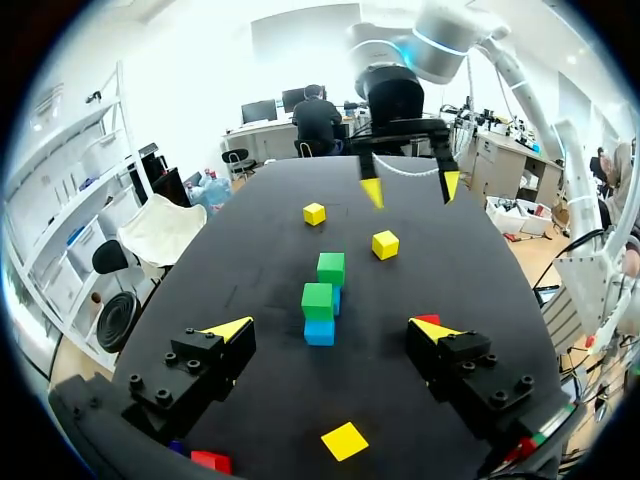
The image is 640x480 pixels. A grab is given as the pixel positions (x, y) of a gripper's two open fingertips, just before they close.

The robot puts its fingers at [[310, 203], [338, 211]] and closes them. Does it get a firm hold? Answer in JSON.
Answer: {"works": false, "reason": "misses"}

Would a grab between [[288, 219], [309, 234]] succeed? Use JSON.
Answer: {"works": false, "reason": "misses"}

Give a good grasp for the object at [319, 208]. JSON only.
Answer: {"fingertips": [[300, 227], [332, 211]]}

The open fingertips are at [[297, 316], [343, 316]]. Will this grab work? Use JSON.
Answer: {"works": true}

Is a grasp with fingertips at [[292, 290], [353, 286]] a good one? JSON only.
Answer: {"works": false, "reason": "slips"}

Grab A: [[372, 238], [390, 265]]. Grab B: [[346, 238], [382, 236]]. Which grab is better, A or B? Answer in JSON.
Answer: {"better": "A", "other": "misses"}

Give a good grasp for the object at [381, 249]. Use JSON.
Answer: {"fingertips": [[365, 251], [403, 247]]}

